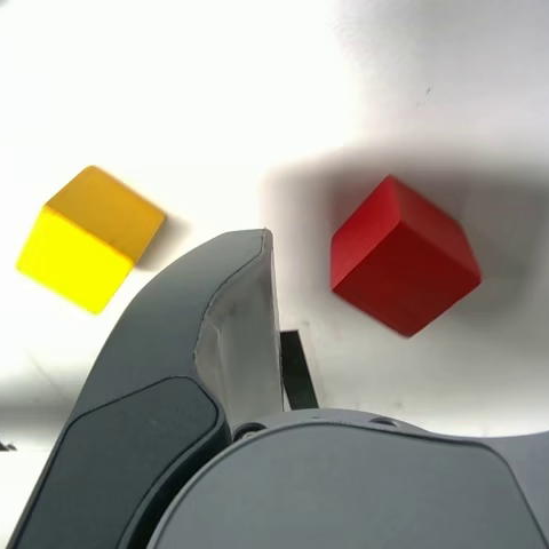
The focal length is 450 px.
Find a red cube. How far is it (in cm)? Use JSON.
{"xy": [404, 253], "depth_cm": 15.7}
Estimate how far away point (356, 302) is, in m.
0.173
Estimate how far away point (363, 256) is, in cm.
16.1
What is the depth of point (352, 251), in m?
0.174
